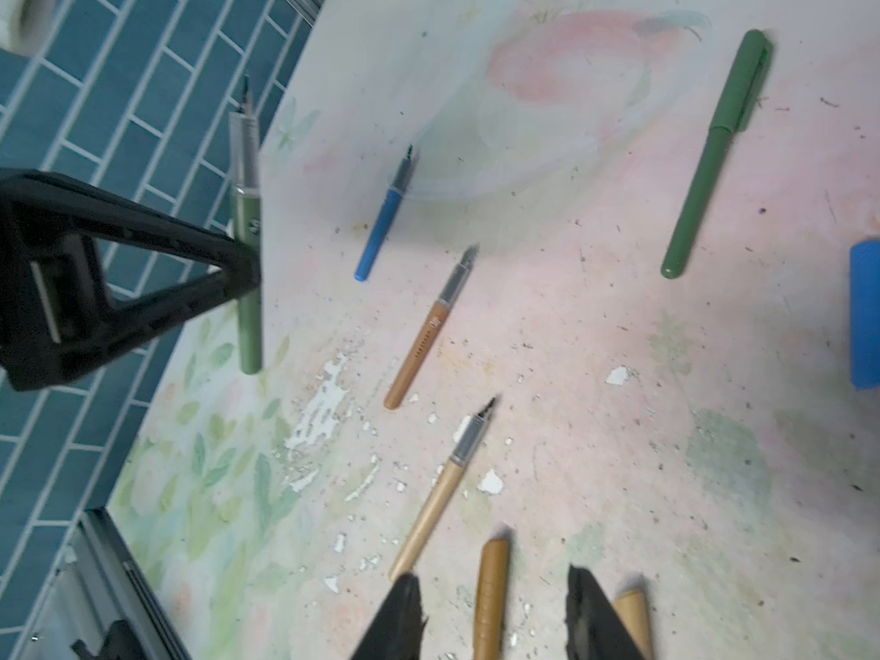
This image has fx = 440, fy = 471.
From the camera, which is not to the left of the other, the golden-brown pen near (439, 313) or the dark green pen near (751, 63)? the dark green pen
At a constant speed, which of the dark green pen near (751, 63) or the blue pen near (408, 165) would the camera reach later if heading straight for it? the blue pen
If the blue pen near (408, 165) were packed so it is in the same image column as the dark green pen near (751, 63), would that mean pushing it right? yes
Suppose someone stood far beyond both objects, looking straight back toward the camera. Which would be farther from them, the blue pen near (408, 165) or the dark green pen near (751, 63)? the dark green pen
